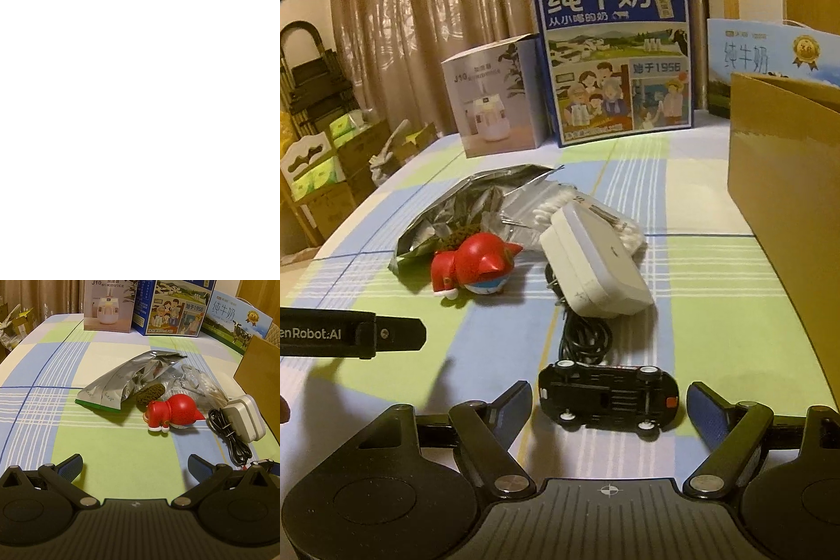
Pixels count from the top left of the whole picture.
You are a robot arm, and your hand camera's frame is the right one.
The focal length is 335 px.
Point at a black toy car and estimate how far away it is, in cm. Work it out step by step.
Location: (606, 396)
Endpoints: (539, 392), (679, 403)
Size in pixels = sqrt((679 - 539)^2 + (403 - 392)^2) = 140 px
Actual size ≈ 6.6 cm
Depth = focal length * actual size / size in pixels = 335 * 6.6 / 140 = 15.8 cm
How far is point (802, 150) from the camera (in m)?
0.152
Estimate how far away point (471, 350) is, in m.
0.207
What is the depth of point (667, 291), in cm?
22.8
